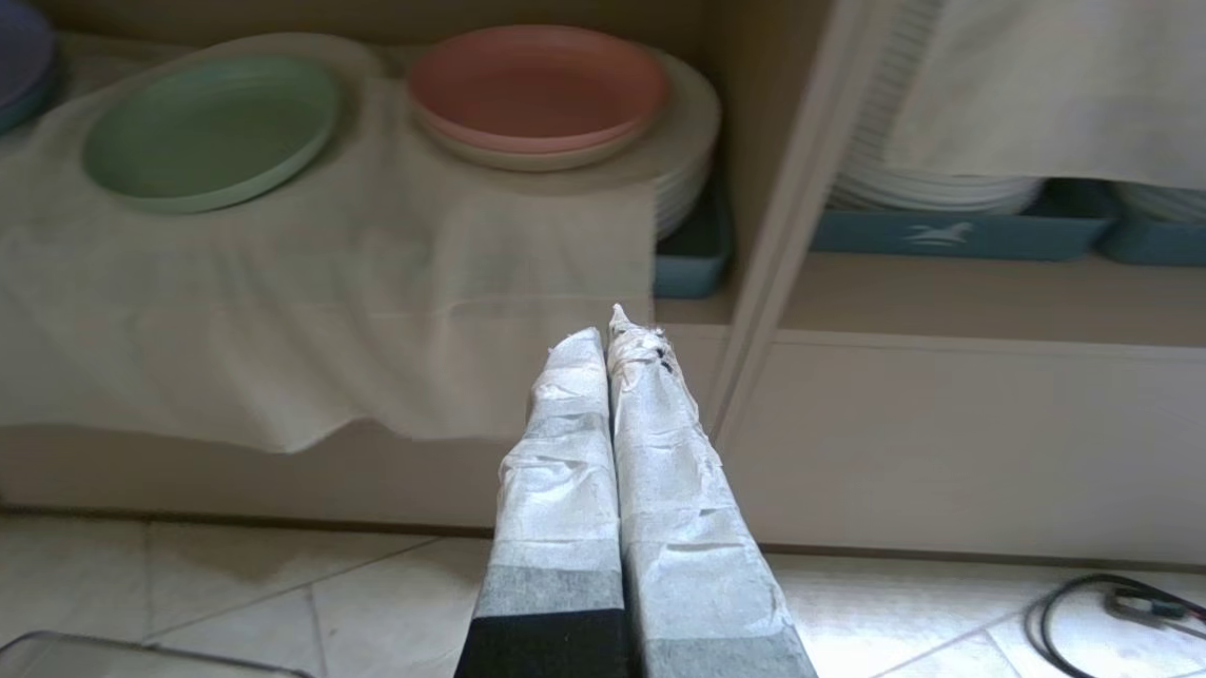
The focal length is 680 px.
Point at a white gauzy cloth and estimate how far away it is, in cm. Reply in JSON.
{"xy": [1065, 88], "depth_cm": 42.3}
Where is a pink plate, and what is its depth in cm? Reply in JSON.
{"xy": [521, 88], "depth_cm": 55.1}
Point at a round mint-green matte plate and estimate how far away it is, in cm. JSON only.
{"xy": [221, 130], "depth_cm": 53.0}
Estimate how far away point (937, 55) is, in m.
0.42
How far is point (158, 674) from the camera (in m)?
0.51
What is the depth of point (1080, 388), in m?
0.52
